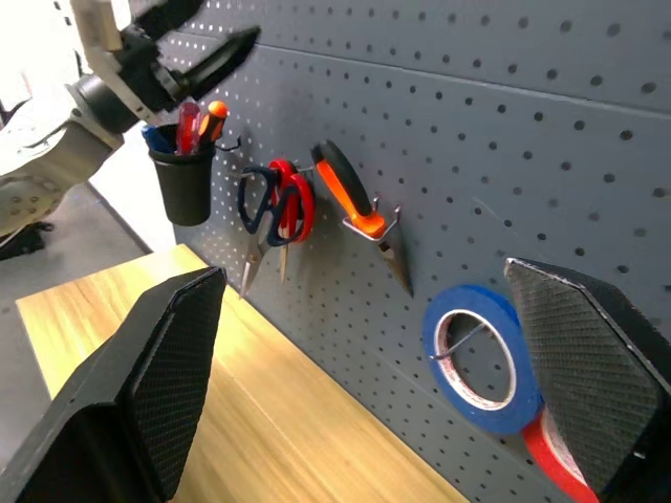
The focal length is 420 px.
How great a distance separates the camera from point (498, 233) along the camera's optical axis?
28.5cm

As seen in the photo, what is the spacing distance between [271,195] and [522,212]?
0.241 meters

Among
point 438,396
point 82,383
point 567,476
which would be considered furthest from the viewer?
point 438,396

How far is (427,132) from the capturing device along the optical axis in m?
0.301

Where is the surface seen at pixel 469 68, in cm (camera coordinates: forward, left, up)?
(26.3, -8.9, 11.7)

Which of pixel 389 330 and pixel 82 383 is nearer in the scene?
pixel 82 383

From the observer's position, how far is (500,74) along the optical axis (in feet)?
0.817

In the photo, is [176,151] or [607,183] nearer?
[607,183]

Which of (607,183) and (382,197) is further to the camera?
(382,197)

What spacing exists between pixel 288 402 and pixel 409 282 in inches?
10.21

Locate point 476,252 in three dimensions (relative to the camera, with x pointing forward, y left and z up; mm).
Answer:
(304, -108, -1)

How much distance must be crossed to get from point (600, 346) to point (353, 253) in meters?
0.352

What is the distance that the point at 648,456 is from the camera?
0.207 feet

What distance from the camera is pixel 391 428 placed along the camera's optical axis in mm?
488

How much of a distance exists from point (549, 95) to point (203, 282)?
8.97 inches

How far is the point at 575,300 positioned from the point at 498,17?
0.739 feet

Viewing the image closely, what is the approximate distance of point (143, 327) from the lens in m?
0.070

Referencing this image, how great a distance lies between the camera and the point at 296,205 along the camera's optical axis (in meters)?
0.426

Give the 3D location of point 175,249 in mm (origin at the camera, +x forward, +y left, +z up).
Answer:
(805, 303, 1)

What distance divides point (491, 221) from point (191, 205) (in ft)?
1.103

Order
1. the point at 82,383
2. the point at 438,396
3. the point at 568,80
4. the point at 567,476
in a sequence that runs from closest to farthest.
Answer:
the point at 82,383
the point at 568,80
the point at 567,476
the point at 438,396

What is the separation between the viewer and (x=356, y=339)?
0.479 metres

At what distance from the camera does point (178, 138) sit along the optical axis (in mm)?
436
